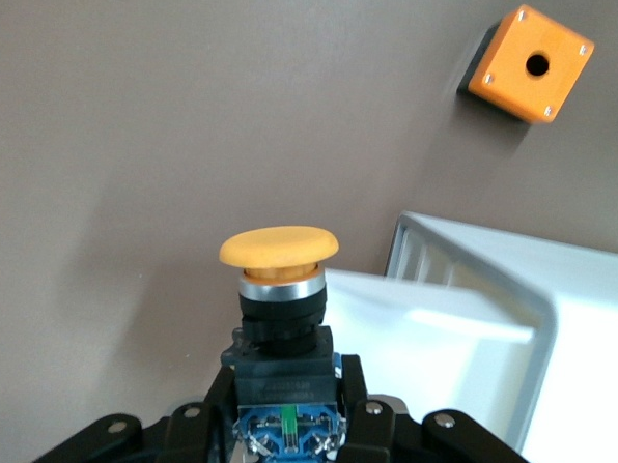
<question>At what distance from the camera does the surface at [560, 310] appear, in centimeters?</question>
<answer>18.3 centimeters</answer>
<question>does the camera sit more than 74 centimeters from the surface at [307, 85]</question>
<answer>nope</answer>
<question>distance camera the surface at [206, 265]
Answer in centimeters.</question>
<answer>45.2 centimeters</answer>
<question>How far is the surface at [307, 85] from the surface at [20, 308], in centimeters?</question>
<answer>40.7 centimeters</answer>
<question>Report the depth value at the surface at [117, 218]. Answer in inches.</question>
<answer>17.3 inches</answer>
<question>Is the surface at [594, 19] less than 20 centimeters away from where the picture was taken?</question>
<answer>nope</answer>
